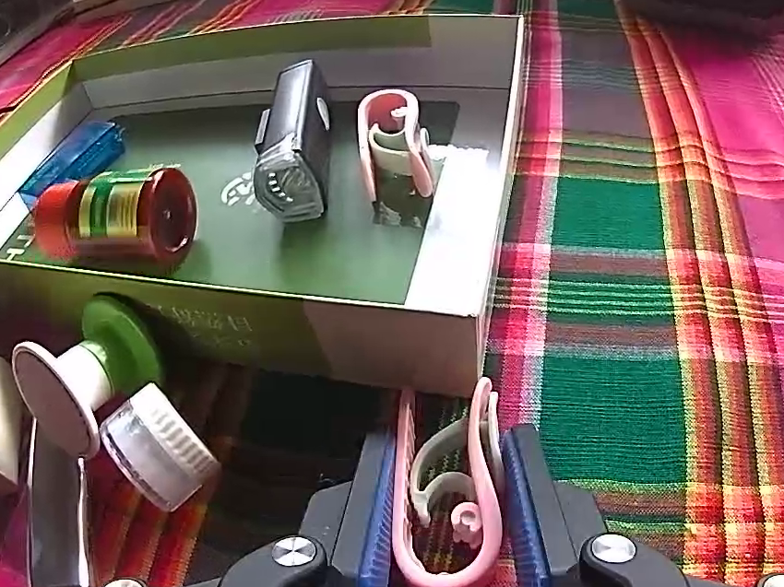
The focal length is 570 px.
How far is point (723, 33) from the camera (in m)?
0.280
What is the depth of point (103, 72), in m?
0.247
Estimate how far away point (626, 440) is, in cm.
13.1
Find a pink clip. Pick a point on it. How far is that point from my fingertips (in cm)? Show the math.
Where the fingertips would meet: pixel (449, 456), depth ≈ 12.9 cm
Pink clip: pixel (389, 111), depth ≈ 19.9 cm
Ahead = object depth - fingertip depth = 19.9 - 12.9 = 7.0 cm
Right of the fingertips ≈ -2.1 cm
Down from the fingertips ≈ -10.5 cm
Distance = sqrt(ahead^2 + right^2 + down^2) = sqrt(7.0^2 + (-2.1)^2 + (-10.5)^2) = 12.8 cm
